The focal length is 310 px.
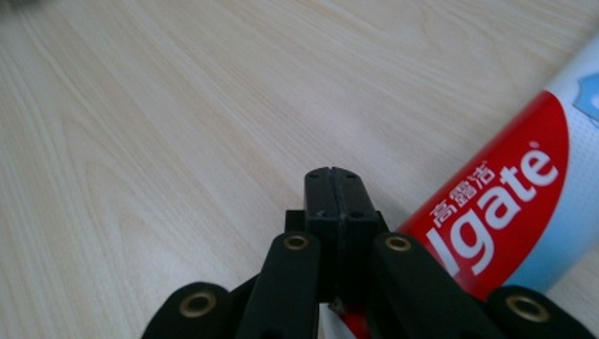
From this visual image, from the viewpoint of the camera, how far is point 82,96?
18.5cm

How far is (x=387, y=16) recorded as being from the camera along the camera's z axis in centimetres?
16.8

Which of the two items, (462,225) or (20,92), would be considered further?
(20,92)

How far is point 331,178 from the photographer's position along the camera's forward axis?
0.096 m

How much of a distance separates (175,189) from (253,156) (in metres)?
0.040

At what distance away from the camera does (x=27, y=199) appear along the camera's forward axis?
0.158 meters

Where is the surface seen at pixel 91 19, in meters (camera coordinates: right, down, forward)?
(-0.149, -0.108, 0.218)

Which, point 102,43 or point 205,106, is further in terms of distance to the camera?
point 102,43

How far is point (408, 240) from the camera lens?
7.1 cm

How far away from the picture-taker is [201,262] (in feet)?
0.417

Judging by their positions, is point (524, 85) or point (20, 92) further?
point (20, 92)

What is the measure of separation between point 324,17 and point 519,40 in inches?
3.91

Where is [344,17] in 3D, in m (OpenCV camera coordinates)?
(0.026, -0.086, 0.174)

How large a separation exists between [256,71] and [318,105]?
43 millimetres

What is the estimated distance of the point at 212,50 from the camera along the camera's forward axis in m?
0.182

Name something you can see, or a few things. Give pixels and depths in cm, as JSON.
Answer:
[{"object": "tube", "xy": [509, 197], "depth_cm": 9.7}]

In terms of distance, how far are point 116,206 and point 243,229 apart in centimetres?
6.6

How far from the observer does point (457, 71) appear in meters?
0.145
